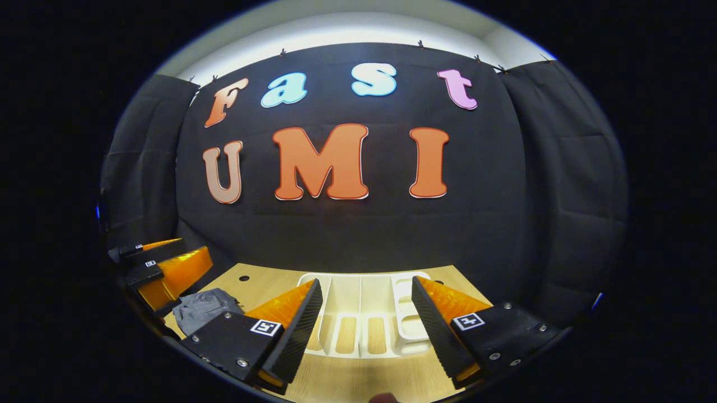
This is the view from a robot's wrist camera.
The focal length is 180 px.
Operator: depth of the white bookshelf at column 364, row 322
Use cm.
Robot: 42.7 cm
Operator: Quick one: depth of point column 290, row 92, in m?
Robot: 0.567 m
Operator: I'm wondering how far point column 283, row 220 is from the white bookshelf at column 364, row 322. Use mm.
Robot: 532 mm
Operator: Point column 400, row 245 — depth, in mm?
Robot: 714 mm
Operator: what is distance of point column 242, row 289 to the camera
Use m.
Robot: 0.563 m
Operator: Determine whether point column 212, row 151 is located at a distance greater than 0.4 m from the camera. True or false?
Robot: true
